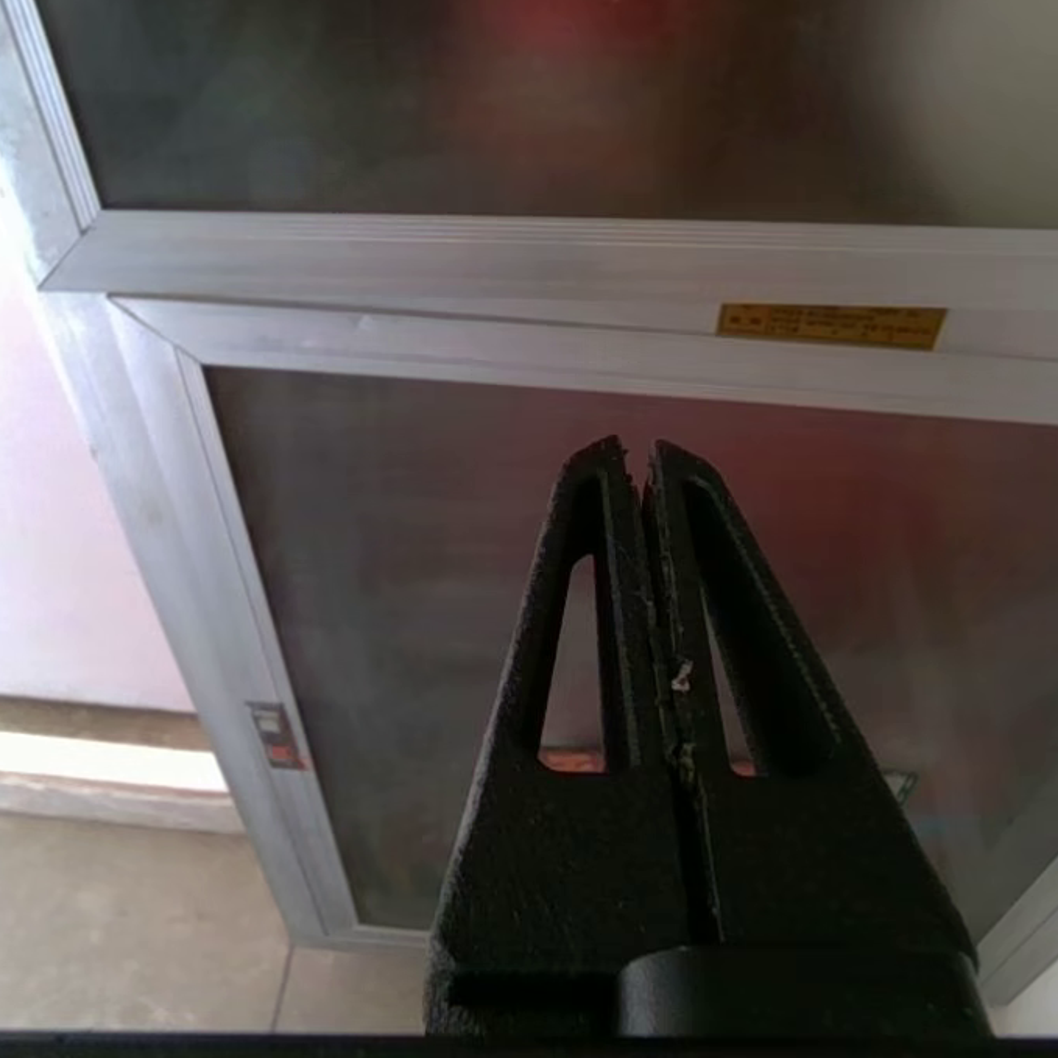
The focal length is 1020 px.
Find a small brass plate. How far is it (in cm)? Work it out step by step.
Position in the image: (831, 324)
Endpoints: (717, 322), (941, 330)
Apparent size = √((941 − 717)² + (330 − 322)²) = 224 px
Actual size ≈ 8.9 cm
Depth = focal length × actual size ÷ apparent size = 1020 × 8.9 ÷ 224 = 40.5 cm
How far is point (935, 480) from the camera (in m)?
0.467
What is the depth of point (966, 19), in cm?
32.4
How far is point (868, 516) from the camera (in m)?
0.489
